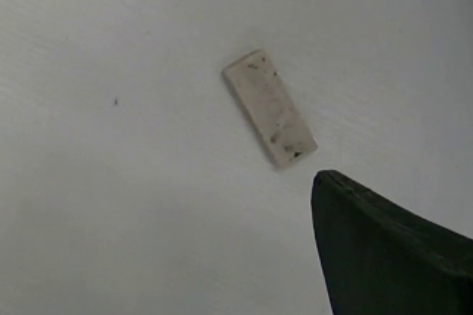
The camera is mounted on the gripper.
The lateral shift required before the jaws line up with the long beige eraser seen at <255, 82> is 4.9 cm to the right.
